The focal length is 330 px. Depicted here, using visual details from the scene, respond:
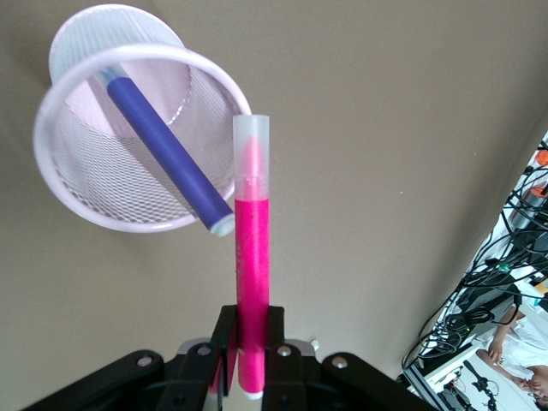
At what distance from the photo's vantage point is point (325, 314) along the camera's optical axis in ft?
1.887

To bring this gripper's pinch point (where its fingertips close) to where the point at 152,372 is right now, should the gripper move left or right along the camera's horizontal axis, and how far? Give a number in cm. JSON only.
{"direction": "left", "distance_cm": 2.9}

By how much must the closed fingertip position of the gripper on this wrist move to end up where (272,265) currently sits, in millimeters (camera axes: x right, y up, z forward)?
(7, -13, 247)

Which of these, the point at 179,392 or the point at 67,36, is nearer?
the point at 179,392

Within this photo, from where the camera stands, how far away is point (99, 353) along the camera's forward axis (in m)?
0.361

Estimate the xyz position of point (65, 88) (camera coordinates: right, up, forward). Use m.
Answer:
(-0.072, 0.041, 0.112)

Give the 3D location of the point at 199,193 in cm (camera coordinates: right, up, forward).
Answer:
(-3.6, 0.6, 15.7)

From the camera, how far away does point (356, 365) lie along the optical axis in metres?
0.108

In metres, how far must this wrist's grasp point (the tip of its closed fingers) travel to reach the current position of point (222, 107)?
0.120

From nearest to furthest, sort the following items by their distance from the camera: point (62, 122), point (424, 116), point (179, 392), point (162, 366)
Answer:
1. point (179, 392)
2. point (162, 366)
3. point (62, 122)
4. point (424, 116)

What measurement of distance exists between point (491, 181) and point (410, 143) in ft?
0.892

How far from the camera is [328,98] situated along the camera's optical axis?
0.965 feet

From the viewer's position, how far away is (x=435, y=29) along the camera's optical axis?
302mm

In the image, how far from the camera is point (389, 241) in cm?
51.7

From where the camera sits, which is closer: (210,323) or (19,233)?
(19,233)

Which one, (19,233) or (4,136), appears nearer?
(4,136)

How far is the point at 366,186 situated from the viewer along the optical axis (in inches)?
15.74

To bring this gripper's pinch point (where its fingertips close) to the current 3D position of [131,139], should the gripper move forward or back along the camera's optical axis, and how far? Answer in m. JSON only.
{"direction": "forward", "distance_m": 0.056}

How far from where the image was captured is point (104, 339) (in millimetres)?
350

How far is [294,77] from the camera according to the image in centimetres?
26.6

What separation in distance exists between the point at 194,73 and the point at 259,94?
58 millimetres

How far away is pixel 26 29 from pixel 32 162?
80 mm

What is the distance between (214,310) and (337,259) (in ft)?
0.606

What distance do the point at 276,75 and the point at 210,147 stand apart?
0.315 ft

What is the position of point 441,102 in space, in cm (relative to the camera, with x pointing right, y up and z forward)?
(18.6, 11.8, 37.0)

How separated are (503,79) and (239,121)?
0.412 m

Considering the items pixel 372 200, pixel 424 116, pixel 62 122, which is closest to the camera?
pixel 62 122
